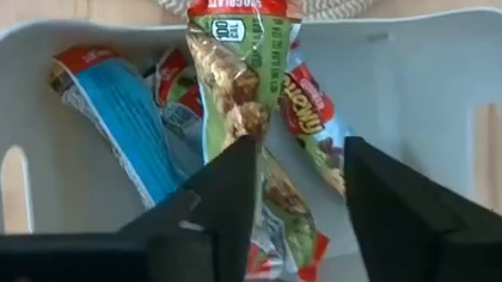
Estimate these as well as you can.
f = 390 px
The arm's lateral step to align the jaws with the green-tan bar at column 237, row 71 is 0.019 m left.
